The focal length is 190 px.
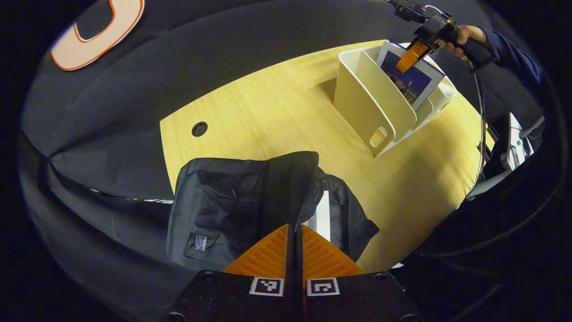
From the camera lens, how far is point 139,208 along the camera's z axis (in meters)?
0.529

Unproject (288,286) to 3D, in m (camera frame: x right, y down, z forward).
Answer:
(0.001, 0.069, 0.068)

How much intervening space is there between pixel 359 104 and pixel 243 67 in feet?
1.249

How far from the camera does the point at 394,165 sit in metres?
0.434

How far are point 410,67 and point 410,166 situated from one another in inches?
11.99

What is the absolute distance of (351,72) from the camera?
0.336 m

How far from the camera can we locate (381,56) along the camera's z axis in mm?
339

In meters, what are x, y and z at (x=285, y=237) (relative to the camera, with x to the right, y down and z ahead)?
(0.000, 0.062, 0.119)

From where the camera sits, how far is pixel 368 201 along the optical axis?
408mm

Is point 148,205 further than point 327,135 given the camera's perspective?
Yes

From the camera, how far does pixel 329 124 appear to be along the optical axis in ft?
1.596

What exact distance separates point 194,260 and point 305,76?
680mm

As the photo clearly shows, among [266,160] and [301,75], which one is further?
[301,75]

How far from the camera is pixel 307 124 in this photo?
1.610ft

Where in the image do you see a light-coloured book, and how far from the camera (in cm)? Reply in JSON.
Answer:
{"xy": [321, 214], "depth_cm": 38.6}

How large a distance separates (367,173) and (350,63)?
12.79 inches

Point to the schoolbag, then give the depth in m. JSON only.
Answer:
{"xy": [234, 204], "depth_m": 0.384}

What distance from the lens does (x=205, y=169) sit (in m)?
0.402

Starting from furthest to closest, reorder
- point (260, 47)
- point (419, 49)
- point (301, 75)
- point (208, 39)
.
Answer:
point (301, 75) > point (260, 47) > point (208, 39) > point (419, 49)

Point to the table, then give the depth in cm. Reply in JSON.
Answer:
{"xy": [268, 113], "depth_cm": 51.1}
